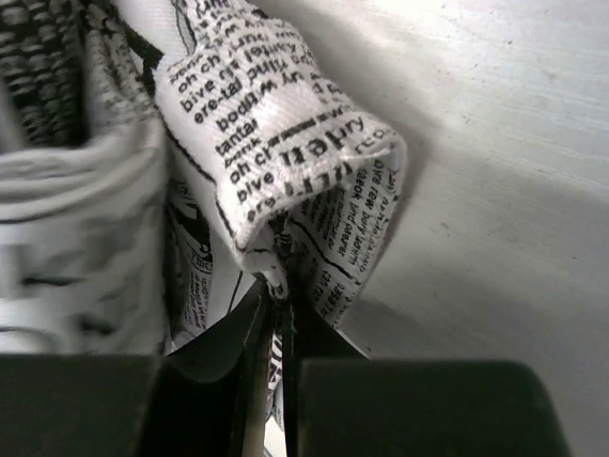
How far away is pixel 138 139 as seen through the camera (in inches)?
3.91

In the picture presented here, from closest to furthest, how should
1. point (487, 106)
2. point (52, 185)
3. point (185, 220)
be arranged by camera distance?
point (487, 106) < point (52, 185) < point (185, 220)

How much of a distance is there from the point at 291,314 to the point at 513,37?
73 millimetres

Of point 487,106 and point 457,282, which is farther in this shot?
point 457,282

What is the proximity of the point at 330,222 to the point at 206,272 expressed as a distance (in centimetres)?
4.6

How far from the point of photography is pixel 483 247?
0.082m

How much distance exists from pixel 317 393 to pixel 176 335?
12.7 cm

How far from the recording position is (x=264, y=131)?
0.077 m

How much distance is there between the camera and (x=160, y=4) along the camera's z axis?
92 millimetres

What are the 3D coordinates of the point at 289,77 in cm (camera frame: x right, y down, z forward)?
(-0.3, -2.8, 7.9)

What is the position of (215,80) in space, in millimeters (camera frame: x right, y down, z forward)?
(-18, -29, 82)

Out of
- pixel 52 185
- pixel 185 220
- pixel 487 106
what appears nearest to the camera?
pixel 487 106

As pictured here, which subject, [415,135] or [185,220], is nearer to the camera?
[415,135]

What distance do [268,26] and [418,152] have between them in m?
0.039

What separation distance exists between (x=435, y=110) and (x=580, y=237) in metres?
0.032

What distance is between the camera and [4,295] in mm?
91

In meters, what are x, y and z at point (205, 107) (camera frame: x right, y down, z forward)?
(-0.020, -0.024, 0.083)

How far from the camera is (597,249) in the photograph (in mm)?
65

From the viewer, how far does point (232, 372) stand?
0.071 metres

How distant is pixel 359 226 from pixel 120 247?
60 mm

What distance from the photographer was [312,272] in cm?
11.5

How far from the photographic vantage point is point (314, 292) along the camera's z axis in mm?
118

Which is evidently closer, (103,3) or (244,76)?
(244,76)
